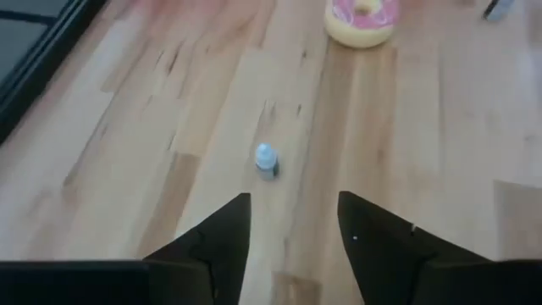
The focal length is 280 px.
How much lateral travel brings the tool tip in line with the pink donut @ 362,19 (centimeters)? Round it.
Right: 9 centimeters
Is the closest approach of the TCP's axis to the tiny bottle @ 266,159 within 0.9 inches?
No
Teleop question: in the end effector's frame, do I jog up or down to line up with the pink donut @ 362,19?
Up
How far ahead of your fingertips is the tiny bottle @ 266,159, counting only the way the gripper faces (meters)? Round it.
About 0.13 meters
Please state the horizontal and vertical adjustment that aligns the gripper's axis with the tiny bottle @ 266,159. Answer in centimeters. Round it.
Left: 2 centimeters; down: 3 centimeters
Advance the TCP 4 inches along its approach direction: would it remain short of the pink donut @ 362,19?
Yes
